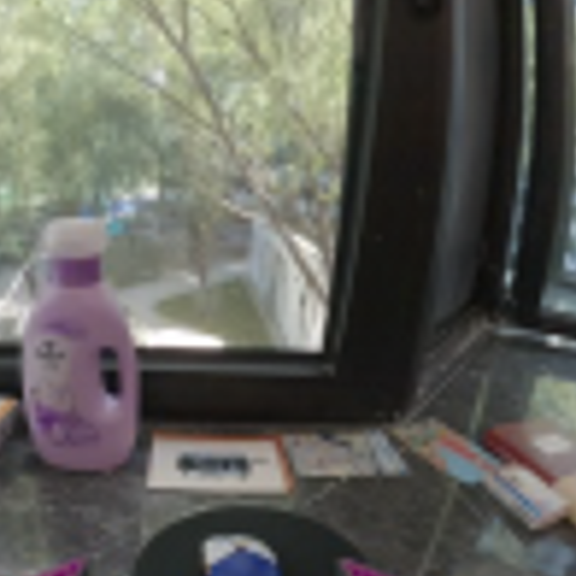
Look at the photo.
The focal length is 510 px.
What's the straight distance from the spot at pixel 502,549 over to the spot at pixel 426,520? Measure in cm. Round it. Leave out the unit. 9
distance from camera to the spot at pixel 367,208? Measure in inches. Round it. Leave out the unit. 24
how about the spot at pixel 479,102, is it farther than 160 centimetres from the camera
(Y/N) N
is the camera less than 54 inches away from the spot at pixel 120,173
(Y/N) Y
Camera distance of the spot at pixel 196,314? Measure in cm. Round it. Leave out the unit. 68
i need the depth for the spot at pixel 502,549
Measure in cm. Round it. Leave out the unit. 46
